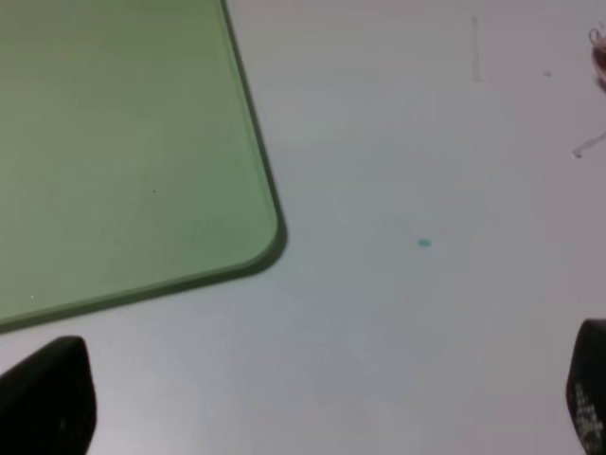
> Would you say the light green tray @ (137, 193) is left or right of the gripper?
left
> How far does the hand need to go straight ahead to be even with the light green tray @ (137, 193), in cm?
31.5cm
